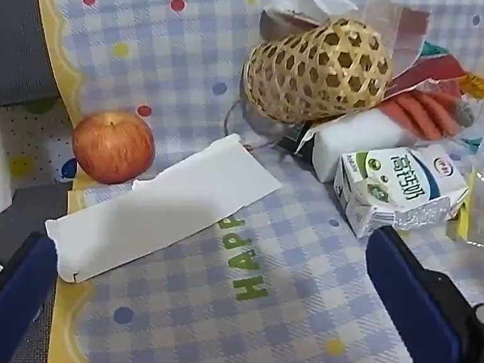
Input: How wide is the red apple from the gripper's point of view in cm? No need to be exact.
Output: approx. 8 centimetres
Input: How wide is the woven bamboo basket from the gripper's point of view in cm? No need to be exact.
Output: approx. 7 centimetres
Input: What depth does the camera see the crushed milk carton at in cm? No need to be exact.
Output: approx. 30 centimetres
Input: Is the red apple nearer to the camera than the woven bamboo basket, or the other way round?
Output: the woven bamboo basket
Input: How far is it from the crushed milk carton near (408, 188) over to the woven bamboo basket near (331, 70) in cm? No need to be exact.
Output: approx. 13 centimetres
